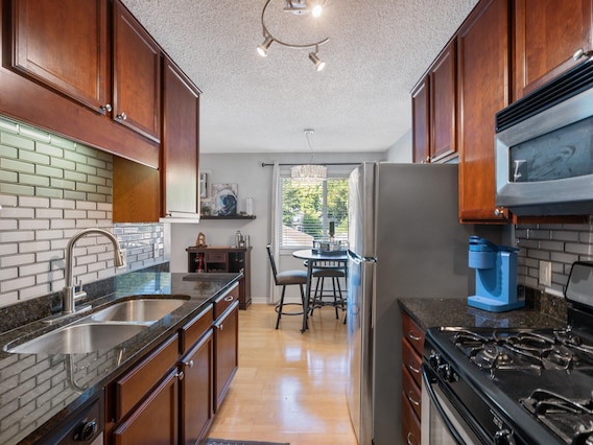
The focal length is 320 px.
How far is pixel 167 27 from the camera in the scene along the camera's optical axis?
1748 millimetres

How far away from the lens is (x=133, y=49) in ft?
5.40

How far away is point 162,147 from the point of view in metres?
1.97

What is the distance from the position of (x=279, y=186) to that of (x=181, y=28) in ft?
11.0

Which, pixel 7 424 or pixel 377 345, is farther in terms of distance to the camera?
pixel 377 345

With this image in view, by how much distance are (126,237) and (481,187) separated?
217 centimetres

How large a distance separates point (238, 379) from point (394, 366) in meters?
1.46

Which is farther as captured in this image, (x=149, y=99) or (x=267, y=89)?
(x=267, y=89)

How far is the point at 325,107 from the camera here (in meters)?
2.92

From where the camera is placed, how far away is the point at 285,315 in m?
4.44

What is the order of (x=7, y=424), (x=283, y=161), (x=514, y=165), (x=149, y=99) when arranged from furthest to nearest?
(x=283, y=161) → (x=149, y=99) → (x=514, y=165) → (x=7, y=424)

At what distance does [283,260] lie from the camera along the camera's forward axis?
5.06 m

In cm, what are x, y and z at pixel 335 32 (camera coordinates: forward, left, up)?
(174, -22, 104)

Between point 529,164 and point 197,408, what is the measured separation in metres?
1.87

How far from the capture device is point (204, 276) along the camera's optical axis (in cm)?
247

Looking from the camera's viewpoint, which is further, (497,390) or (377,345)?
(377,345)

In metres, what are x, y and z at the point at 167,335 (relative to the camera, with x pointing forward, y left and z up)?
(1.33, 0.53, -0.47)

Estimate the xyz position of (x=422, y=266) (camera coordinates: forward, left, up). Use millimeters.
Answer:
(1748, -703, -247)

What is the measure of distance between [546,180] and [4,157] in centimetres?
199

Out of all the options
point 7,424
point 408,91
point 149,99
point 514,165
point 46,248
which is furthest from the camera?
point 408,91

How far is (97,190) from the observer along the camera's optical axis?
1.93 m

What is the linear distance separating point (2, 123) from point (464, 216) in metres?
2.10

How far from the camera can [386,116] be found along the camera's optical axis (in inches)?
124
